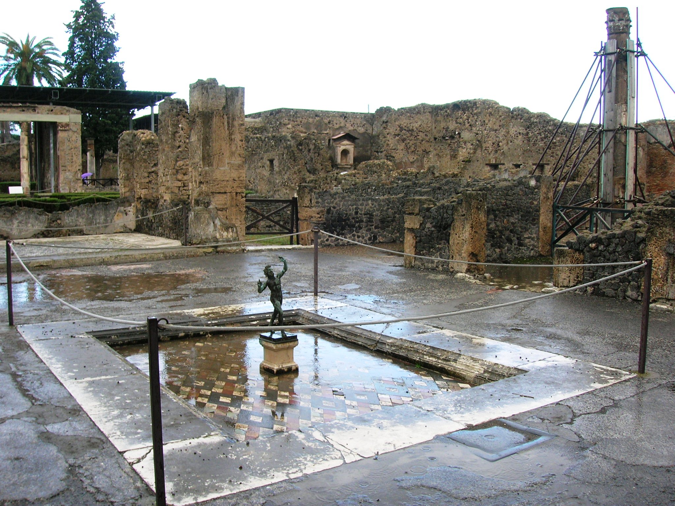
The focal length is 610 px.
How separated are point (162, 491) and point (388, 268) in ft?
29.5

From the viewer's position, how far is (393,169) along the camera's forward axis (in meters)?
24.1

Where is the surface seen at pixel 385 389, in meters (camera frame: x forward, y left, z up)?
(5.22, -0.41, -1.18)

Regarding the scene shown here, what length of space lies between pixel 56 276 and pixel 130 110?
74.5 ft

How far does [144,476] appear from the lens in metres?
3.13

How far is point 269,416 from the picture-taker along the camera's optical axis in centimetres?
461

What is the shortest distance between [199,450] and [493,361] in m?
2.88

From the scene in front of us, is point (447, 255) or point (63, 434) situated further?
point (447, 255)

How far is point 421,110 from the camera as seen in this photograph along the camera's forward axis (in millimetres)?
31547

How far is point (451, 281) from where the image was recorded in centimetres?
991

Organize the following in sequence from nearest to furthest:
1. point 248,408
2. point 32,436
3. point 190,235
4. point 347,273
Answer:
1. point 32,436
2. point 248,408
3. point 347,273
4. point 190,235

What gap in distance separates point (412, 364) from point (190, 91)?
399 inches

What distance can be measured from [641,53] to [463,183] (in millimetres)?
5553

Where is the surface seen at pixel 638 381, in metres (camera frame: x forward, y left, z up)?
(4.73, -2.35, -1.00)

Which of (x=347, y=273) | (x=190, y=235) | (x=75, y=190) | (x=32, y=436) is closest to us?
(x=32, y=436)

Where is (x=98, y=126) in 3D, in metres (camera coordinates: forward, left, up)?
(37.72, 14.89, 7.84)

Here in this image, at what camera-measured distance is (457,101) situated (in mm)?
29891

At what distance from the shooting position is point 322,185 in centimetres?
1686

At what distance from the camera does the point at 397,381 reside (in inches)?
213

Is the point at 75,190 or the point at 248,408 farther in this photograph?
the point at 75,190

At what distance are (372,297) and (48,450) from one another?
18.2 feet

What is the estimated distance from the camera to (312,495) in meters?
2.96

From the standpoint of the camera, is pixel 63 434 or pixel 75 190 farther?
pixel 75 190
